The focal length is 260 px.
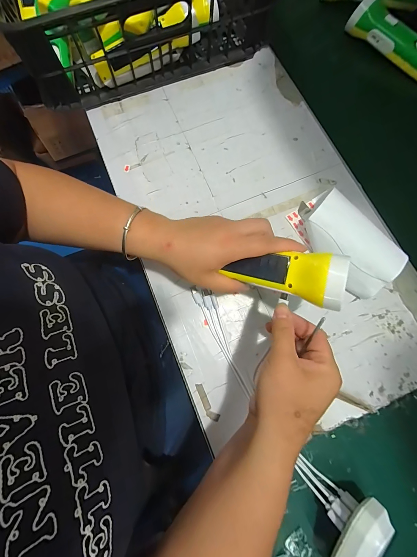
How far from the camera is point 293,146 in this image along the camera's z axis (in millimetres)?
390

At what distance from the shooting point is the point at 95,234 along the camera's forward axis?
0.270 meters

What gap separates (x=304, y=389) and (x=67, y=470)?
18.2 centimetres

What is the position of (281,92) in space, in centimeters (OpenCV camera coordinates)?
(11.7, -30.8, 40.2)

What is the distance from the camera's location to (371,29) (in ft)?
1.286

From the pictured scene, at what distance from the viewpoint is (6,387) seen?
0.168 meters

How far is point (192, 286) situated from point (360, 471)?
28.1 cm

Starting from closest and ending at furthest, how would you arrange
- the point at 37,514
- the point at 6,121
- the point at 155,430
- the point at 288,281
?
1. the point at 37,514
2. the point at 288,281
3. the point at 155,430
4. the point at 6,121

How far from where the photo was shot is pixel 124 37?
1.050 feet

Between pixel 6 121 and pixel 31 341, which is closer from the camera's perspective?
pixel 31 341

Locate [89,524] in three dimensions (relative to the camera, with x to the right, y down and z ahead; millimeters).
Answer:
(-75, 149, 178)

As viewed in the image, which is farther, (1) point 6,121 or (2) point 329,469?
(1) point 6,121

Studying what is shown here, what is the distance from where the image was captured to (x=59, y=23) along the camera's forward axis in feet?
0.847

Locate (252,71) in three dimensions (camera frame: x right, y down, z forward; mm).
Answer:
(72, -348, 400)

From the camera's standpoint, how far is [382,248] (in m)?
0.328

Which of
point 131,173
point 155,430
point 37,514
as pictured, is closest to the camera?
point 37,514

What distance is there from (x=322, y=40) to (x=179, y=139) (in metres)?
0.361

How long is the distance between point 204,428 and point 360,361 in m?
0.207

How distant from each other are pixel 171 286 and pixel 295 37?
55.0cm

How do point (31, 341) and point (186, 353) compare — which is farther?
point (186, 353)

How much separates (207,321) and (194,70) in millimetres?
395

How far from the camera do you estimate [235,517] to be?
22.3 cm

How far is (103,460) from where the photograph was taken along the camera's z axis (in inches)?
7.86
